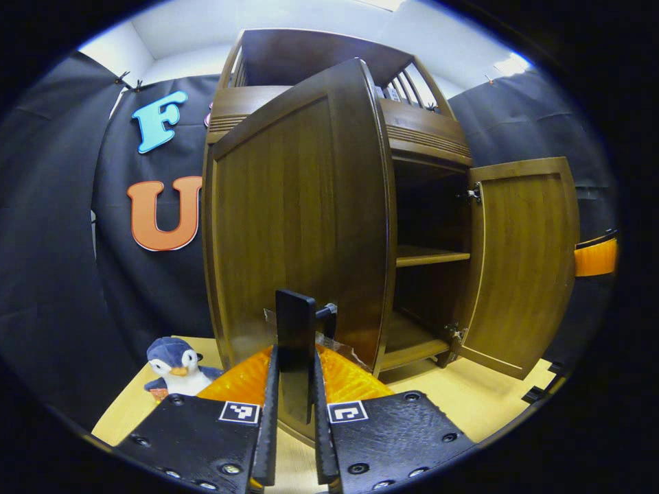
Are the camera and the surface at (192, 314) more than 36 cm apart? Reply YES or NO. YES
How far away from the viewer does the surface at (445, 337) sit? Report lengths in cm. Use a full sentence. The distance between the camera and the surface at (445, 337) comes out to 48.4 cm.
Say the depth of the surface at (386, 291). Report lengths in cm. Use a full sentence. The z-distance from the camera to the surface at (386, 291) is 13.6 cm.
